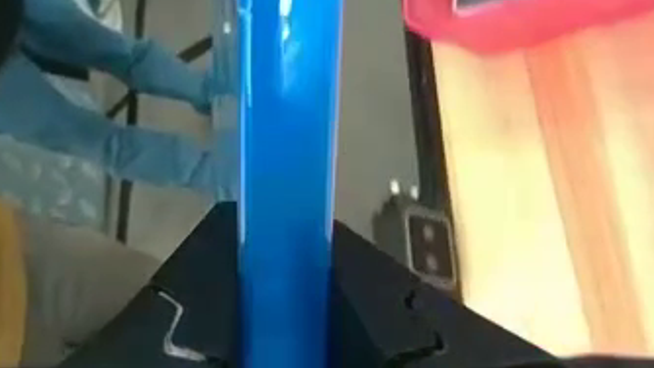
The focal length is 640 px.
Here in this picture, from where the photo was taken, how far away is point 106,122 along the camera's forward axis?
1570mm

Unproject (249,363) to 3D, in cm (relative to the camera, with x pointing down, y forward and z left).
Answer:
(2.2, 8.2, 1.0)

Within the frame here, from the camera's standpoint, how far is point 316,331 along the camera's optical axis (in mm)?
83

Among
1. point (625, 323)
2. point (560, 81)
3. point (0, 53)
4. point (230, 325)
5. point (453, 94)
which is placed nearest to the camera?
point (230, 325)

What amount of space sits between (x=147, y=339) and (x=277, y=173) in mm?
25

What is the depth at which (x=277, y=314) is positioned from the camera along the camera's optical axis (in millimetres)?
81

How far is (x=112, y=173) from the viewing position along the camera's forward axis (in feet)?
5.384

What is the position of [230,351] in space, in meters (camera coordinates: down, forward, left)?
(0.016, 0.062, 0.009)

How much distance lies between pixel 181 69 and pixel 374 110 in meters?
0.577

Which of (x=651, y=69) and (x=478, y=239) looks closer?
(x=651, y=69)

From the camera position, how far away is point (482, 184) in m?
0.426

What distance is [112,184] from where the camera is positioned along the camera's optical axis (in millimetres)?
2323

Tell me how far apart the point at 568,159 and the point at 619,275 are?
0.069 metres

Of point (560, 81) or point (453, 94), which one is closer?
point (560, 81)

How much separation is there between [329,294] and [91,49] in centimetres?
159.1

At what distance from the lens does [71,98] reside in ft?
4.859

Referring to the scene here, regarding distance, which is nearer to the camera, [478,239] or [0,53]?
[478,239]

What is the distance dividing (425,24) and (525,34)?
0.059 meters

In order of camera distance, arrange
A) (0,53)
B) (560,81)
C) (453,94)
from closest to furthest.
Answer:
(560,81) → (453,94) → (0,53)

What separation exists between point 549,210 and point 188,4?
2143 mm

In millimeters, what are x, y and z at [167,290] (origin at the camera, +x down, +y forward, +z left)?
(12, 72, 18)

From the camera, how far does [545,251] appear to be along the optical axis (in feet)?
1.287

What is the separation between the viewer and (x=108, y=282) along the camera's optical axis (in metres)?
0.892
